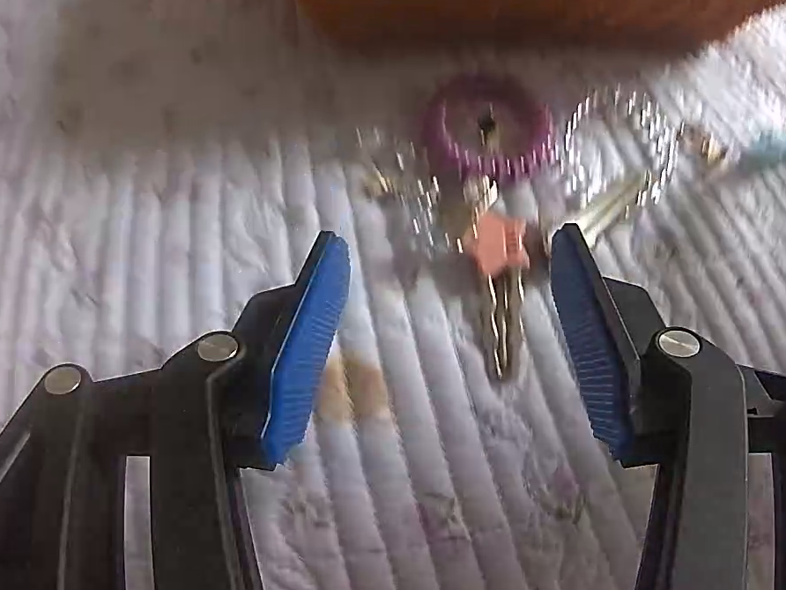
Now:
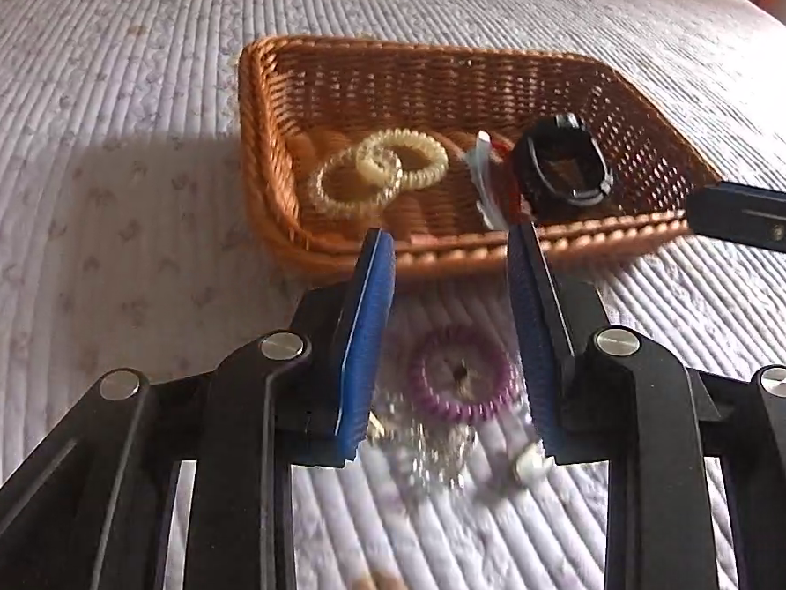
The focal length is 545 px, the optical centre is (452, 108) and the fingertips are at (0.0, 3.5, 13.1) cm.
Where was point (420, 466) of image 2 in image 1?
[425, 228]
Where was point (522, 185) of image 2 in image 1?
out of view
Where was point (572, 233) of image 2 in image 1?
out of view
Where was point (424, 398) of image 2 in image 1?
[441, 148]
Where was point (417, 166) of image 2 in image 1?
out of view
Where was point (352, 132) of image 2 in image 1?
out of view
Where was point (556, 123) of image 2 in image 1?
out of view
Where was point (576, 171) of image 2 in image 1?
out of view
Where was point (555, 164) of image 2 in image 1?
out of view
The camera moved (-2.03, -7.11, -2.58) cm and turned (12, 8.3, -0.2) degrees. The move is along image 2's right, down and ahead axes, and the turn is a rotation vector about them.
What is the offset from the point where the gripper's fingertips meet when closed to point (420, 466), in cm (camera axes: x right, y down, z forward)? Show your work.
In image 1: (425, 228)
Lens distortion: too large to triangulate
Depth ≈ 18.9 cm
Right of the camera ≈ -1.3 cm
Down from the camera ≈ 14.7 cm
From the fingertips = (right, down, depth) − fingertips = (-1.3, 14.7, 18.9) − (0.0, 3.5, 13.1) = (-1.3, 11.2, 5.8) cm
Between the fingers? no
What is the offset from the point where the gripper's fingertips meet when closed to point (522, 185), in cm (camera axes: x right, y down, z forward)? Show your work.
In image 1: out of view, so can't triangulate
Depth ≈ 32.2 cm
Right of the camera = (x − centre x) × depth / focal length = (522 − 452) × 32.2 / 545 = 4.1 cm
Down from the camera = (y − centre y) × depth / focal length = (185 − 108) × 32.2 / 545 = 4.5 cm
From the fingertips = (right, down, depth) − fingertips = (4.1, 4.5, 32.2) − (0.0, 3.5, 13.1) = (4.1, 1.0, 19.1) cm
Between the fingers? no
